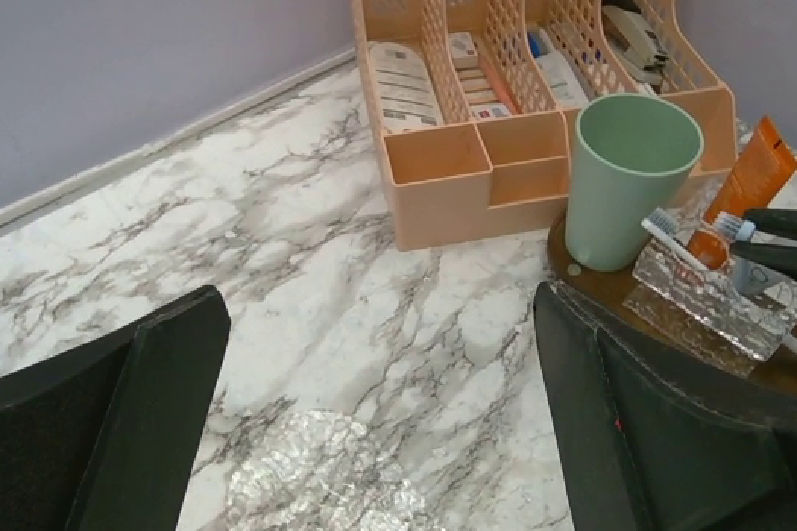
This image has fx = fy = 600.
(1) Straight-line check: does the orange tube at column 749, row 178 lie within 70 cm of the fingertips? Return a boolean.
Solution: true
(2) is the mint green cup at column 630, row 178 right of my fingertips? Return a boolean.
Solution: true
(3) Would the fingertips stop short of the mint green cup at column 630, row 178 with the gripper advancing 37 cm? Return a boolean.
Solution: false
